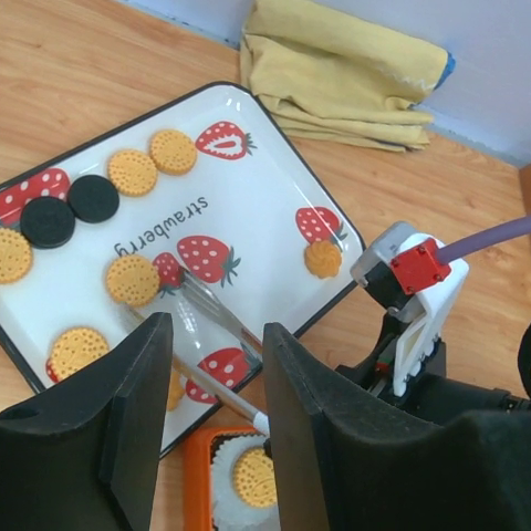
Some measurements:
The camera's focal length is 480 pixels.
Measuring how far the golden cookie at pixel (2, 251) is from the black cookie at pixel (93, 193), with the tape's end hooked on the golden cookie at pixel (2, 251), which way does the tape run across the photo: right or left?
a: right b: left
a
Would a rule saying the gripper must be to the left of the black cookie at pixel (93, 193), in the camera's view, be satisfied?
a: yes b: no
b
Would shifting the gripper to the left, as the camera sees it, shrink its sideways misalignment with the golden cookie at pixel (2, 251)?
a: yes b: no
a
